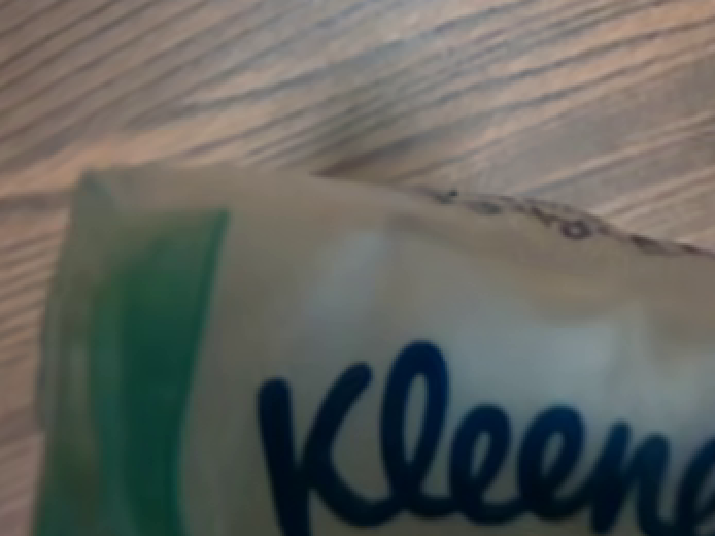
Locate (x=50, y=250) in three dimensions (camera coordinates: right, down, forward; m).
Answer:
(-0.099, -0.006, 0.233)

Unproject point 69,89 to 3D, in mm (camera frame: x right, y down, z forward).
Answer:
(-91, -57, 223)

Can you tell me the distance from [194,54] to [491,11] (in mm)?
97

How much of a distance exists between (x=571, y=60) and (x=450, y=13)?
0.044 metres

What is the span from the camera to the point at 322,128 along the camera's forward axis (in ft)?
0.728

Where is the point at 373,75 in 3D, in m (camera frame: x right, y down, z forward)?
(0.006, -0.063, 0.218)

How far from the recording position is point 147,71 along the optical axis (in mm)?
221

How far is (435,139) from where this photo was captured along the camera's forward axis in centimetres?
22.1

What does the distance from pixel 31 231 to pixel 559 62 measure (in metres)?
0.182

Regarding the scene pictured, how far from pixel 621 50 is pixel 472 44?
5.1cm

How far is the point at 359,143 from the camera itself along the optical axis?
0.222m

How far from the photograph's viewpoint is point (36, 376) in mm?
242

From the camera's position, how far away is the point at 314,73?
218mm

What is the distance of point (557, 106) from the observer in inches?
8.56

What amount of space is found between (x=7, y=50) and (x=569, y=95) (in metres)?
0.180

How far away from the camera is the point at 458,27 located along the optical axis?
0.701 ft

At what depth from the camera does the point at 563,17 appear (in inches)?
8.33

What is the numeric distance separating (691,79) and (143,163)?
186 millimetres
